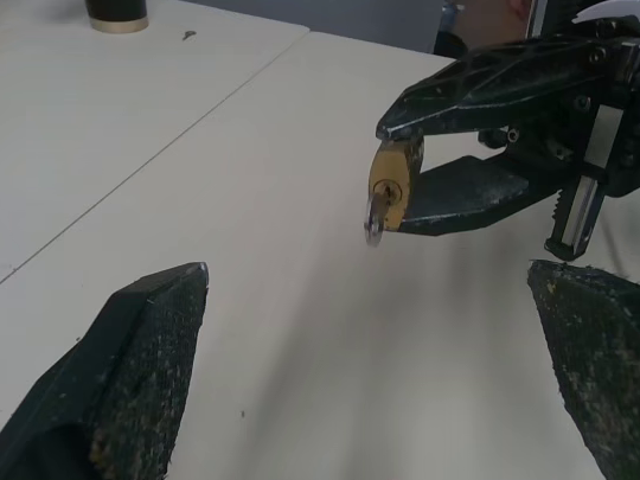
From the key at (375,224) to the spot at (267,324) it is 143 mm.
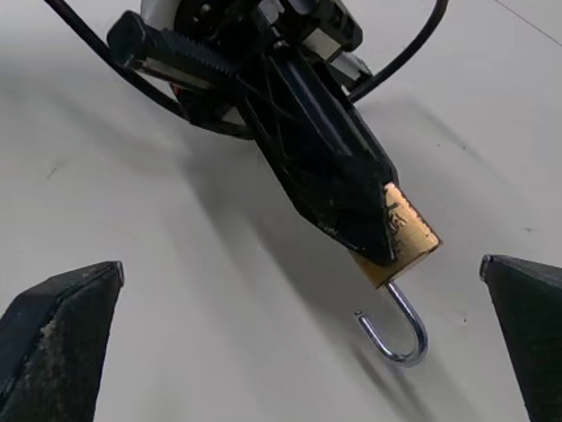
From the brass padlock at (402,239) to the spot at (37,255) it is 143 mm.
